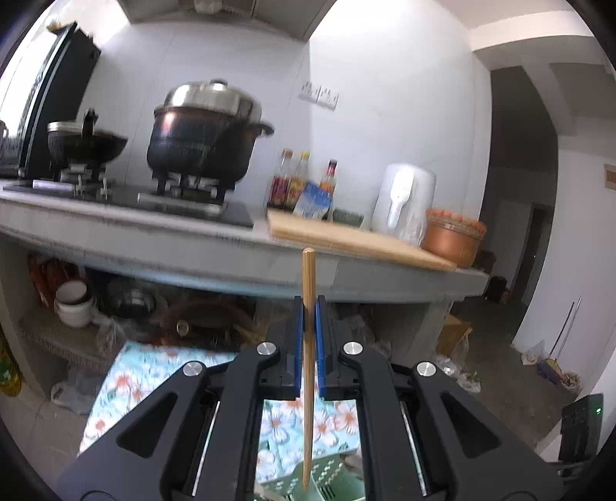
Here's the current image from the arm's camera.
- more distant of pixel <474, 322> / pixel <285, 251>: pixel <474, 322>
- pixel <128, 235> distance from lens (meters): 0.293
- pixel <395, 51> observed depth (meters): 0.908
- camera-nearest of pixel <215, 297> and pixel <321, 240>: pixel <321, 240>
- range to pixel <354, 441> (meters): 0.292
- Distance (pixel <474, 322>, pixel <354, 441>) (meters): 2.914
